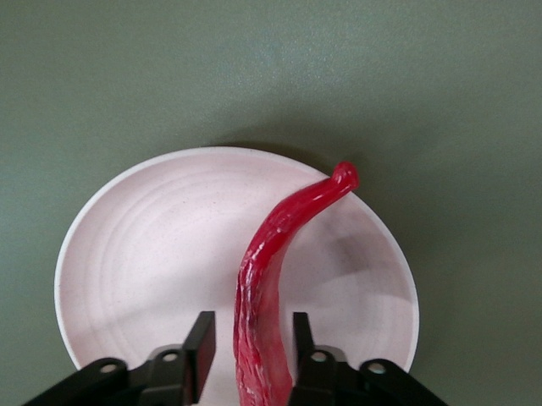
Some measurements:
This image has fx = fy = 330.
how far apart the red chili pepper at x=279, y=245 and the pale pink plate at x=145, y=245
(in mm) Answer in JSON. Answer: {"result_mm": 82}
The red chili pepper at x=279, y=245 — depth? (in mm) Answer in JSON. Answer: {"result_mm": 156}
Which is farther from the spot the photo was taken from, the pale pink plate at x=145, y=245 or point x=63, y=376? Answer in JSON. Answer: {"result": "point x=63, y=376"}
